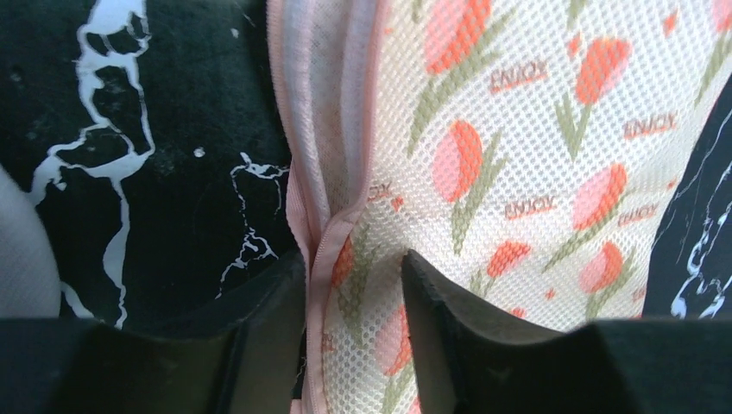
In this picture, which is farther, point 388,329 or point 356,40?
point 388,329

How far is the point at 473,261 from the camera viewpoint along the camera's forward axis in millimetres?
154

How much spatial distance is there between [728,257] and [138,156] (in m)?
0.363

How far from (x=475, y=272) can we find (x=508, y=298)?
2.7 cm

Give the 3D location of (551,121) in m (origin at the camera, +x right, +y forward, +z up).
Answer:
(0.070, 0.135, 0.033)

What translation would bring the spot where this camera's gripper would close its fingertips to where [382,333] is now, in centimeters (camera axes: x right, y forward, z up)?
(1.2, 0.1, -3.2)

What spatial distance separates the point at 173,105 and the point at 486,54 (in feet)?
0.329

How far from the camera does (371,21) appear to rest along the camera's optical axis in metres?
0.105

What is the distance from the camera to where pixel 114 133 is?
0.113 meters

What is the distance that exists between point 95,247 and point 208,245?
0.117 ft

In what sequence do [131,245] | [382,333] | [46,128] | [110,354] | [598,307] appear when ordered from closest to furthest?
[110,354] → [46,128] → [131,245] → [382,333] → [598,307]

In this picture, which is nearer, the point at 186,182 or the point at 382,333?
the point at 186,182

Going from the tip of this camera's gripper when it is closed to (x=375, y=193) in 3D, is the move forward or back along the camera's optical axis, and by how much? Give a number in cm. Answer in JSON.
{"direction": "back", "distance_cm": 2.1}

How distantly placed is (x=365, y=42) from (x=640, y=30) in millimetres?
98

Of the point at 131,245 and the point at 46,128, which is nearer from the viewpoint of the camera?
the point at 46,128

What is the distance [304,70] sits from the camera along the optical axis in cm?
11.1

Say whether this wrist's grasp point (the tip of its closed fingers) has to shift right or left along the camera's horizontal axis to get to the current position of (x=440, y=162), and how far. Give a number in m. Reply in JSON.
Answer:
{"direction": "right", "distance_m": 0.031}

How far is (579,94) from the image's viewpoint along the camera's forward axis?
0.436 ft

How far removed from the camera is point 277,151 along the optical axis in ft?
0.428

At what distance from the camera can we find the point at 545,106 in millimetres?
132

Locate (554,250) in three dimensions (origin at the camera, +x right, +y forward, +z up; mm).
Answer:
(85, 162, -17)

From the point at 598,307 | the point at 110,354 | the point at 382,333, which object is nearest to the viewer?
the point at 110,354

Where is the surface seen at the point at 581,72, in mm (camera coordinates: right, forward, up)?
(78, 129, 49)

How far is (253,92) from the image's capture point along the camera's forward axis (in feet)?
0.395

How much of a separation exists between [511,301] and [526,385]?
0.439 ft

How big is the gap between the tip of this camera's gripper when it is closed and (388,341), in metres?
0.039

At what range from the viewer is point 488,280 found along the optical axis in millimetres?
162
